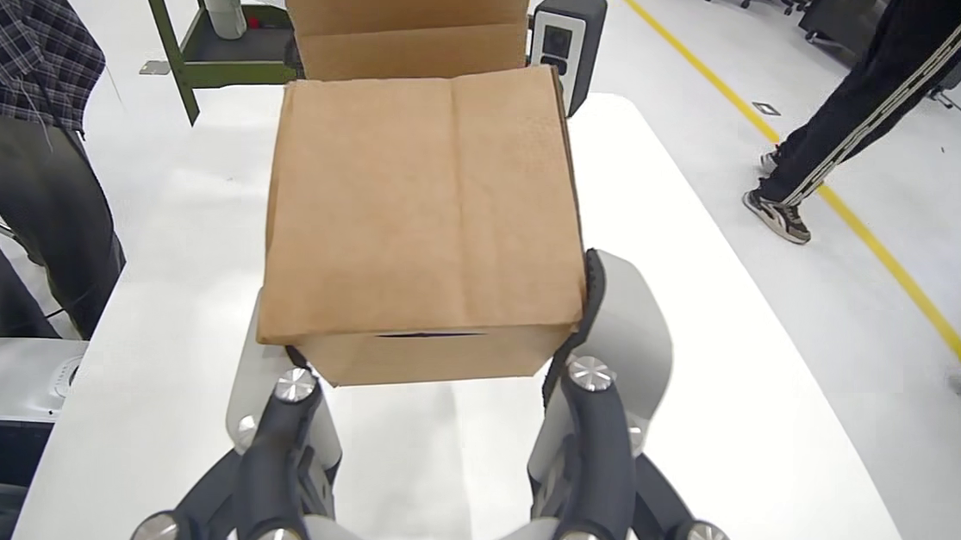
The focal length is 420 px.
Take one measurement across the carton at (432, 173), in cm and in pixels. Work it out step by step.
Physical span ≈ 7.5 cm
Opposite edges: (270, 183), (571, 166)
Span in the image = sqrt((571 - 270)^2 + (183 - 166)^2) = 301 px
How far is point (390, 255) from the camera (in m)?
0.09
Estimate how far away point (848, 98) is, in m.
1.30
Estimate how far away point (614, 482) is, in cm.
6.7
